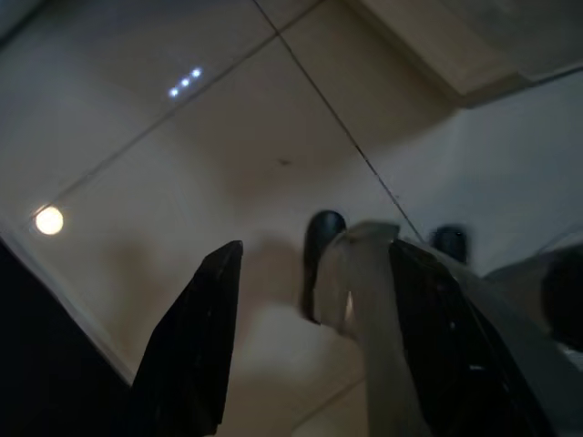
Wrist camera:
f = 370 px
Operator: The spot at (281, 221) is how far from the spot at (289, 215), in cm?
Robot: 1.8 centimetres.
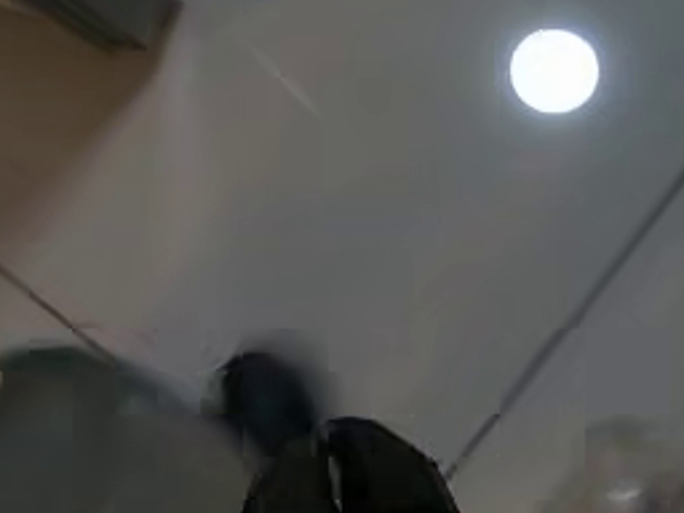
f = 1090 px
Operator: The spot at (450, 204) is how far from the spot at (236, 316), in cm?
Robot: 15.1 centimetres.
